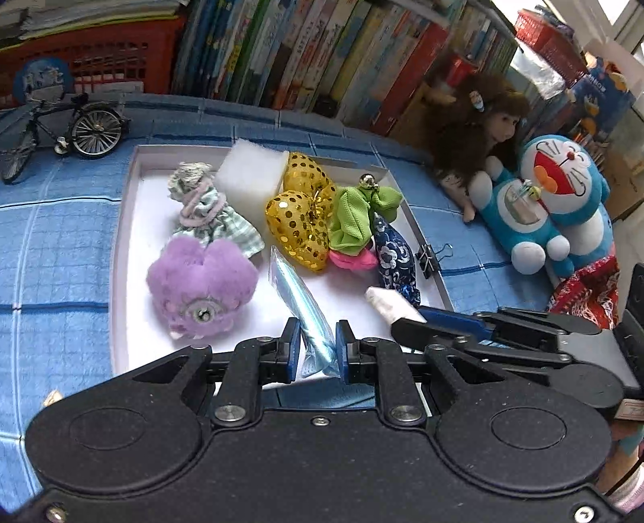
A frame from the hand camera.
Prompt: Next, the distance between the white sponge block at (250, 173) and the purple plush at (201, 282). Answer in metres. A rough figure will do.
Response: 0.11

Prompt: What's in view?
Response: Hair accessories, a white tray, books, baskets, a small bicycle, a doll, plush toys and a black gripper.

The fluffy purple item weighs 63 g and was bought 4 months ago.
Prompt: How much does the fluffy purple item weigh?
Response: The fluffy purple item weighs 63 g.

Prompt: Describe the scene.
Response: A black gripper reaches over a white tray holding a fluffy purple item, a white block, colourful bows and a shiny blue item. The tray sits on a blue checked cloth. Books line the back, with a model bicycle on the left and a doll and plush toys on the right.

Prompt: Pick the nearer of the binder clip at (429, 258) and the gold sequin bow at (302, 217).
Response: gold sequin bow

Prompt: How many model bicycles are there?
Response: There is one model bicycle.

